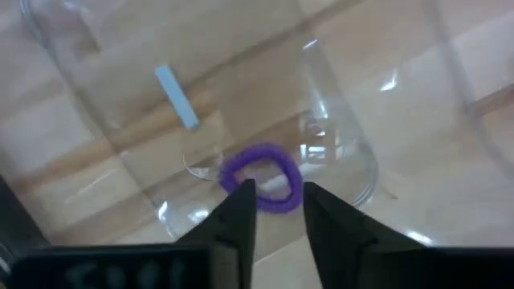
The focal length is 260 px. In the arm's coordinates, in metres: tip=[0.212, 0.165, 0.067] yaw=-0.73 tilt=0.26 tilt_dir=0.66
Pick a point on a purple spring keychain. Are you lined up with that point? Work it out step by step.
Purple spring keychain: pixel (261, 178)
Where the gripper would land: (270, 166)
Offset right in the picture ≈ -0.005 m
Offset up in the picture ≈ -0.009 m
Picture right, in the arm's axes = (cos(yaw), sin(yaw)) = (cos(-0.73), sin(-0.73)) = (0.745, -0.667)
Picture up, in the arm's axes = (-sin(yaw), cos(yaw)) = (0.667, 0.745)
Move = offset right × picture right + offset up × picture up = -0.005 × (0.745, -0.667) + (-0.009) × (0.667, 0.745) = (-0.010, -0.003) m
Target = tip + move = (0.212, 0.165) + (-0.010, -0.003) = (0.202, 0.162) m
Distance to move = √((-0.010)² + (-0.003)²) = 0.010 m
Lined up (within 0.02 m)? 0.010 < 0.02, so yes
